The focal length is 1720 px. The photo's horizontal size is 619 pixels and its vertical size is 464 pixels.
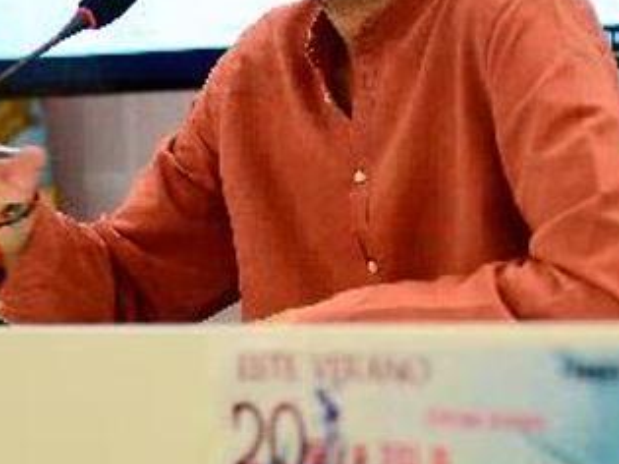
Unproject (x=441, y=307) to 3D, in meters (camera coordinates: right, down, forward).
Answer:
(0.08, 0.05, 1.10)

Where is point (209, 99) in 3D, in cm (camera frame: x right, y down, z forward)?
(-10, -13, 175)

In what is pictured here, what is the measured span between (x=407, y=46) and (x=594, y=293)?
400 millimetres

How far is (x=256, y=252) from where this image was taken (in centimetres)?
166

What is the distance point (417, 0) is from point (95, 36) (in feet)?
3.54

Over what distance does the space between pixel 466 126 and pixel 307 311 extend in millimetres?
610

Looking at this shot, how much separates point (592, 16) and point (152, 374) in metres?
1.08

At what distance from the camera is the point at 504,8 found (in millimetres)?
1510

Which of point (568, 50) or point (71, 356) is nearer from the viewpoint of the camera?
point (71, 356)

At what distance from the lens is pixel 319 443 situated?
1.70 ft

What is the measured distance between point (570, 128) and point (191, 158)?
0.51 metres

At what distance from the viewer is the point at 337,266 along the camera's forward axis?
1.63 metres

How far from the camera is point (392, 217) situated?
156 cm

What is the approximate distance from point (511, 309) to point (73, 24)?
1.91 feet

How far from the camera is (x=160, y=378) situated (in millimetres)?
549

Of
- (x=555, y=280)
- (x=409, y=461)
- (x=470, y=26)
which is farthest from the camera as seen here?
(x=470, y=26)

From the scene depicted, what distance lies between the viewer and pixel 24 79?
266 centimetres

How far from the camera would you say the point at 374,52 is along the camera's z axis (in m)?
1.62

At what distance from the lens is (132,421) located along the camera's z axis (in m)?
0.55

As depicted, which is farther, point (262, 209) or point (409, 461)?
point (262, 209)

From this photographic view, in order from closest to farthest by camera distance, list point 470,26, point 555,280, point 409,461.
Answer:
point 409,461 → point 555,280 → point 470,26

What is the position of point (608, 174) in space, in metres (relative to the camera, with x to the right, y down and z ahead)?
(0.23, -0.05, 1.33)
